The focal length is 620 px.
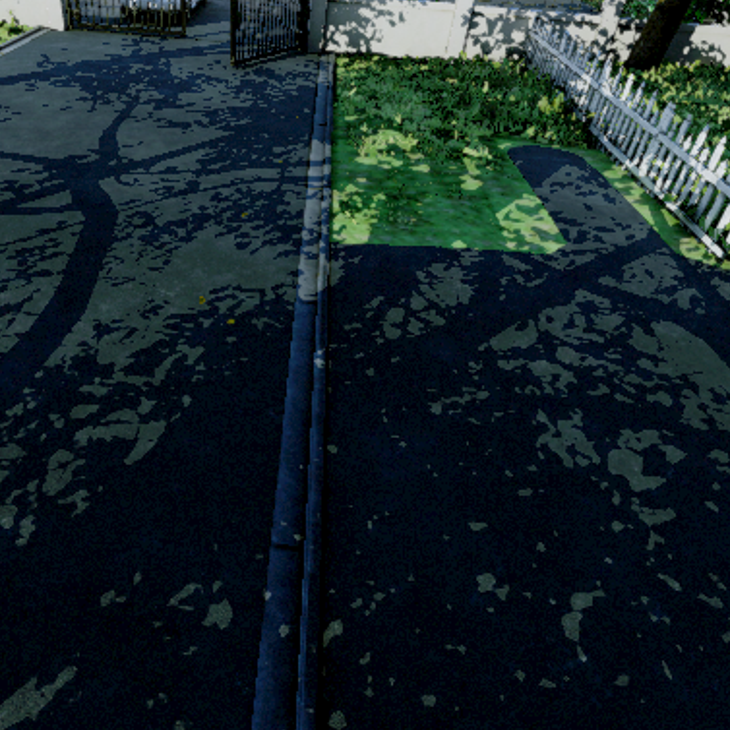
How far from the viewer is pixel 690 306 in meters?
6.80

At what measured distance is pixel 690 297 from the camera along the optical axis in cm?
696

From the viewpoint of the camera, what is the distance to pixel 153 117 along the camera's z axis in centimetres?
966

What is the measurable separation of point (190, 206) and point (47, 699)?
572cm

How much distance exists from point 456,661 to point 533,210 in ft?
20.4

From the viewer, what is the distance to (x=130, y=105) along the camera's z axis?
32.7ft

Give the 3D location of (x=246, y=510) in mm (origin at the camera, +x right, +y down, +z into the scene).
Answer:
(-798, 952, 4065)

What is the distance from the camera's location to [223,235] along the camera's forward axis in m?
6.88

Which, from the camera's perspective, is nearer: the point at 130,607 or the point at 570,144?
the point at 130,607

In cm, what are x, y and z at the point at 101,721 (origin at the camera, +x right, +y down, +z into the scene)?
(-129, 173, 294)

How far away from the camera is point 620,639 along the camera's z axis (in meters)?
3.75

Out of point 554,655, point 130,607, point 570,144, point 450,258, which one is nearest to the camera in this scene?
point 130,607

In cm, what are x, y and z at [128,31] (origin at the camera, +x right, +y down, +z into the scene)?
(-581, -820, 1418)

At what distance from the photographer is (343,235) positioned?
730cm

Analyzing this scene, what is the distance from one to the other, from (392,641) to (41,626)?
75.4 inches

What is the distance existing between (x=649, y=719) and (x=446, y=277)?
426 centimetres

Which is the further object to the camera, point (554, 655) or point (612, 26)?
point (612, 26)

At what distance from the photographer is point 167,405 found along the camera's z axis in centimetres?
465

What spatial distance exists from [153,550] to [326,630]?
113cm

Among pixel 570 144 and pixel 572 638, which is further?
pixel 570 144

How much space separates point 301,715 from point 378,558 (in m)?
1.05

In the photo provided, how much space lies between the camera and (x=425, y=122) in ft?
35.5

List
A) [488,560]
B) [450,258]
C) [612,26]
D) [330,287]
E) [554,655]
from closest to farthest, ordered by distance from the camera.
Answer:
[554,655], [488,560], [330,287], [450,258], [612,26]
